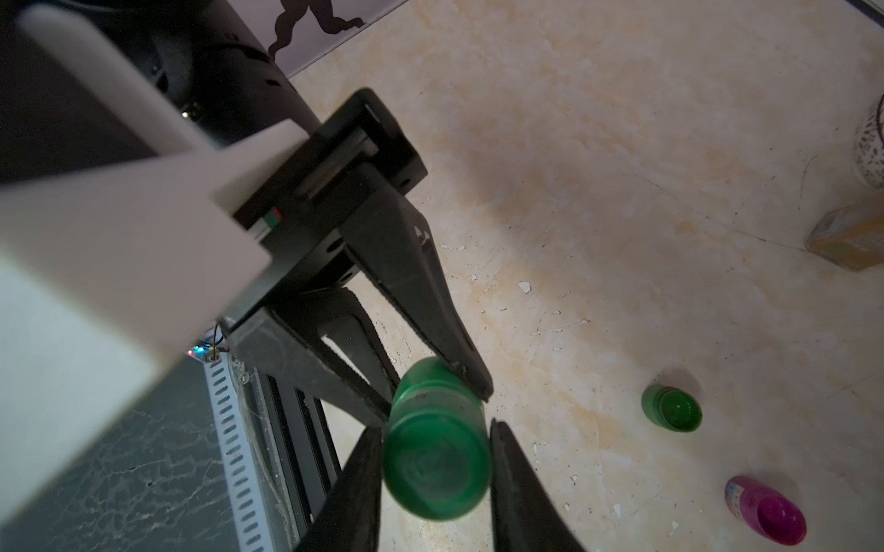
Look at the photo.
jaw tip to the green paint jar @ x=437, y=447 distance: 0.009 m
